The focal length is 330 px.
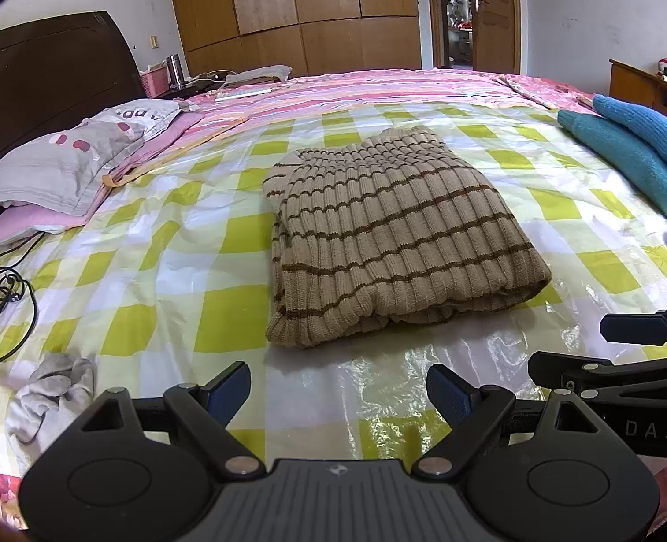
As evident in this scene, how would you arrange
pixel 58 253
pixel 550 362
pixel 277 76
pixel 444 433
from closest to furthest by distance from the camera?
pixel 550 362, pixel 444 433, pixel 58 253, pixel 277 76

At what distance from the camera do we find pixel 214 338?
0.23m

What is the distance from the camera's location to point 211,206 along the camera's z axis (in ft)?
1.20

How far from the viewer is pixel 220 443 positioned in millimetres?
64

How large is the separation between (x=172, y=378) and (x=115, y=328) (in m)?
0.10

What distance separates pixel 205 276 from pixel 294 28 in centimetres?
229.7

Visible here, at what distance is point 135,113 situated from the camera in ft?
2.24

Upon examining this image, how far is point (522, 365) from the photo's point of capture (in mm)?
179

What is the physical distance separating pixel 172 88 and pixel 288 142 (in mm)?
1347

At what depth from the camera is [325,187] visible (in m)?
0.26

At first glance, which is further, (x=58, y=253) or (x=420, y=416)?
(x=58, y=253)

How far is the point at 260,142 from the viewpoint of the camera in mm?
514

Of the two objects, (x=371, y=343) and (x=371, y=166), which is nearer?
(x=371, y=343)

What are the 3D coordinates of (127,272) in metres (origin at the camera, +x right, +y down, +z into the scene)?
(-0.223, -0.001, 0.305)

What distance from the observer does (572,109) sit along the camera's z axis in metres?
0.69

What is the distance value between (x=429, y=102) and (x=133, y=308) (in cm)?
69.0

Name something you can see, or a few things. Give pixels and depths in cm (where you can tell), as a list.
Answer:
- grey pillow (67, 162)
- grey crumpled cloth (49, 395)
- black cable (35, 311)
- yellow-and-white checked plastic sheet (168, 294): 25.8 cm

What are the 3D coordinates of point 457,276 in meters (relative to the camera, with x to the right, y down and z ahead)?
(0.076, 0.002, 0.191)
